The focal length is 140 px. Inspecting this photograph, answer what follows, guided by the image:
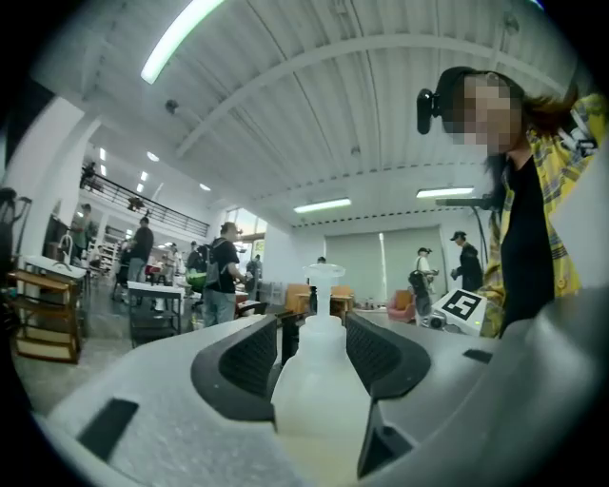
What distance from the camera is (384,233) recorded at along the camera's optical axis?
3.982 metres

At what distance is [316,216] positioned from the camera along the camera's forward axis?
13.543ft

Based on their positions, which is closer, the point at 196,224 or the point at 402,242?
the point at 402,242

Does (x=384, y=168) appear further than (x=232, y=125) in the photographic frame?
Yes

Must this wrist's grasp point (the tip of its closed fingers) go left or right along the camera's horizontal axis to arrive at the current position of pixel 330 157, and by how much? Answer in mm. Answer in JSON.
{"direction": "right", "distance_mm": 303}

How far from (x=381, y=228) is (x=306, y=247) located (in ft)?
7.773

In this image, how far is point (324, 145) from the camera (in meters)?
1.811

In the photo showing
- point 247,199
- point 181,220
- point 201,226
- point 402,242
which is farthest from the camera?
point 201,226

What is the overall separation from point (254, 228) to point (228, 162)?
10.762 ft

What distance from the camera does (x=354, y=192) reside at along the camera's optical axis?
2874 mm

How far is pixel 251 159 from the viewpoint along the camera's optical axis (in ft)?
6.773

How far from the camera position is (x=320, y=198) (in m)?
3.160

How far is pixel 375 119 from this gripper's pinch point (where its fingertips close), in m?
2.121

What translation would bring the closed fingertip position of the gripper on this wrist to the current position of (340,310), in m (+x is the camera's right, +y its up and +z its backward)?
(0.700, -1.550, -3.128)

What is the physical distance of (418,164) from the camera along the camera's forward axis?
6.172 ft

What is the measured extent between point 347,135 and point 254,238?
4515mm

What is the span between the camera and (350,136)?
5.349 ft

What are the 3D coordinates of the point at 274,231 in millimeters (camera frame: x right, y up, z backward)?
(-1352, 461, -5292)

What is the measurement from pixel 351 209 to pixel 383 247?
1.488m

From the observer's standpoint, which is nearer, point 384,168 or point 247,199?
point 384,168

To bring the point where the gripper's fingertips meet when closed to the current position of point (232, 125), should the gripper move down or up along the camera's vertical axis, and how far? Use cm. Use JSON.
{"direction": "up", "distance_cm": 160.4}

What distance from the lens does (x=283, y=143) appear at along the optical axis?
1.789 meters

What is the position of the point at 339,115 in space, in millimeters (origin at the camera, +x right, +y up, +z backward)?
(337, 1519, -1351)

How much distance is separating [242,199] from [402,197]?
11.919ft

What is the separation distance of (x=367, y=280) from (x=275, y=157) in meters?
3.780

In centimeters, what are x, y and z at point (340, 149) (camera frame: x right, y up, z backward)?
(43.2, 138.2, -187.1)

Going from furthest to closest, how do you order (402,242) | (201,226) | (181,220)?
(201,226)
(181,220)
(402,242)
